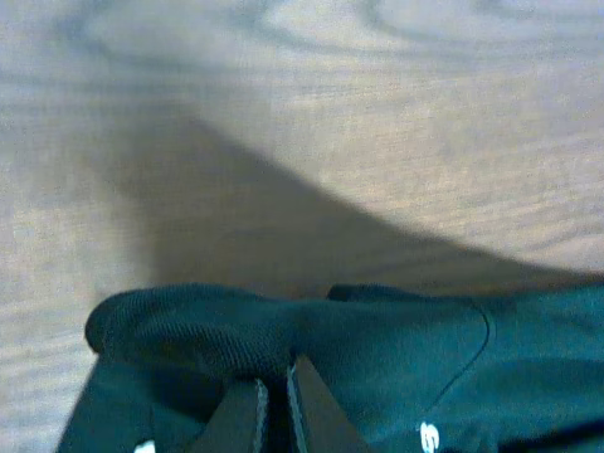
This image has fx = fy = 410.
Query: Given pixel (23, 425) and pixel (274, 131), return the one farther from the camera. Reply in plain English.
Result: It's pixel (274, 131).
Query: In this photo, does pixel (131, 436) lie less than 8.4 cm from the point the shot was taken from?
Result: no
Query: Give me the depth of pixel (234, 32). Reply in plain English.
Result: 27.1 cm, roughly.
Query: Say whether pixel (161, 283) is located less than 48 cm from the camera that shot this.
Result: yes
Query: closer one? pixel (502, 38) / pixel (399, 175)
Reply in plain English.
Result: That's pixel (399, 175).
Query: Checking: how far is pixel (161, 283) from pixel (274, 131)? Reply in plain English.
Result: Around 12.0 cm, point to point.
